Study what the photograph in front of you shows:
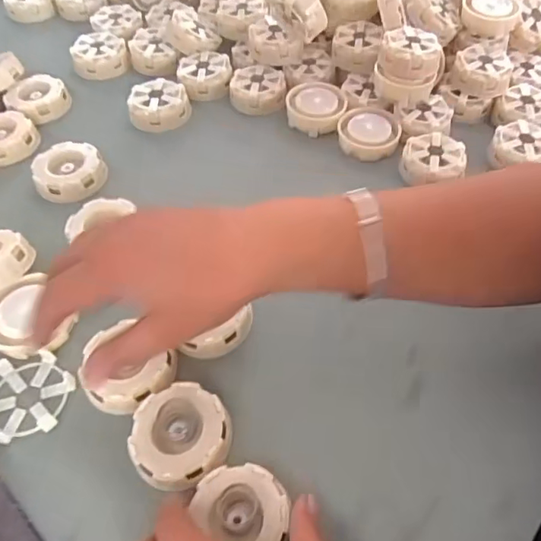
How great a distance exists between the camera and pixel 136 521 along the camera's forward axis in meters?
0.334

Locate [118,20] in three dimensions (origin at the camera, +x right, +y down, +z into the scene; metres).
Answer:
(-0.178, -0.300, 0.608)

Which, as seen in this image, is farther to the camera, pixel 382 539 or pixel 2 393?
pixel 2 393

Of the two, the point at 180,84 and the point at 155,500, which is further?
the point at 180,84

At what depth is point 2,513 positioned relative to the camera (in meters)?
0.337

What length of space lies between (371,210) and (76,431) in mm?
247

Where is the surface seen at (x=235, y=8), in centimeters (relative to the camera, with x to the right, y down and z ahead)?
(-3.8, -30.2, 56.9)

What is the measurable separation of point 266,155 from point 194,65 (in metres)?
0.129

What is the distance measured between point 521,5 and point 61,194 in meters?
0.511

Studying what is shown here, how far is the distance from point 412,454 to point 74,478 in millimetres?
221

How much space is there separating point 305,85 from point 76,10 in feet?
1.066

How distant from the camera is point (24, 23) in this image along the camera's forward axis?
2.094 ft

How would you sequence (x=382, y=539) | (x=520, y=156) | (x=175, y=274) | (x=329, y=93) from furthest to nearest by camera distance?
1. (x=329, y=93)
2. (x=520, y=156)
3. (x=382, y=539)
4. (x=175, y=274)

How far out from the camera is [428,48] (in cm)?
47.3

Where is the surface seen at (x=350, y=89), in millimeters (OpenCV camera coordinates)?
(87, -194, 521)

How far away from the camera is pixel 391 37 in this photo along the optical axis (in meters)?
0.488

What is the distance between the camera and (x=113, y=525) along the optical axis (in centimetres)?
33.4

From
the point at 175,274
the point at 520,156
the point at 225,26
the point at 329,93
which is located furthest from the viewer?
the point at 225,26

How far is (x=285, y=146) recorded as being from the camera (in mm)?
533

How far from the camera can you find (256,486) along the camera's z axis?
1.045ft

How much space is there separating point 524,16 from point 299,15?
254mm

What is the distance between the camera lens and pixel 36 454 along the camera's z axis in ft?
1.174

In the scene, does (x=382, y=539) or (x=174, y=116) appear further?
(x=174, y=116)
